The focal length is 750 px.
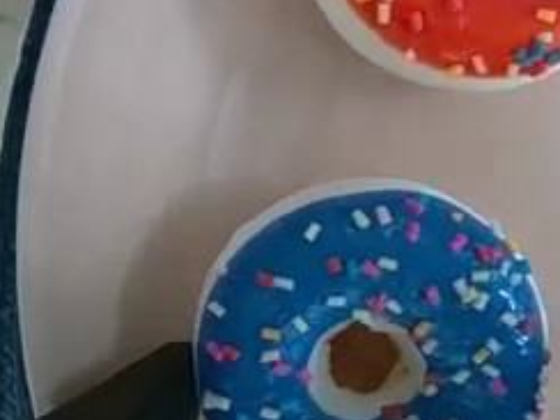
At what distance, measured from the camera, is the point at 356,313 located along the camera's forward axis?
0.308ft

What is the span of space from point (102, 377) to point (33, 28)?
0.172 feet

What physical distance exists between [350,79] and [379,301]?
33 mm

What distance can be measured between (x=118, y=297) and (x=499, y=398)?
0.053 m

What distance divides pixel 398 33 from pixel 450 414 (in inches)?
1.92

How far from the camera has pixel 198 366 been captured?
9.8 cm

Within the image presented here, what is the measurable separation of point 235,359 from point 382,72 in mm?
45

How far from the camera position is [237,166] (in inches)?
4.29

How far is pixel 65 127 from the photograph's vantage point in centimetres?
9.4

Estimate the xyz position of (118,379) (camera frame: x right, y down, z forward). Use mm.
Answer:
(-19, 21, 92)

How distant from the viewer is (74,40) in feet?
0.299

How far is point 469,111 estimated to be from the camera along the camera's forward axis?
109mm

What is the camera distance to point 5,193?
11.9 cm

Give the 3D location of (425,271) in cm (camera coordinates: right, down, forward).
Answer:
(1.8, 0.8, 9.2)

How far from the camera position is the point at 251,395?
9.6 cm

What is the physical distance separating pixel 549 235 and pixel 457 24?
3.9 centimetres

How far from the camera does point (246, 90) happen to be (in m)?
0.106

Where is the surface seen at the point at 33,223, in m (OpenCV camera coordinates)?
(-0.030, 0.002, 0.093)
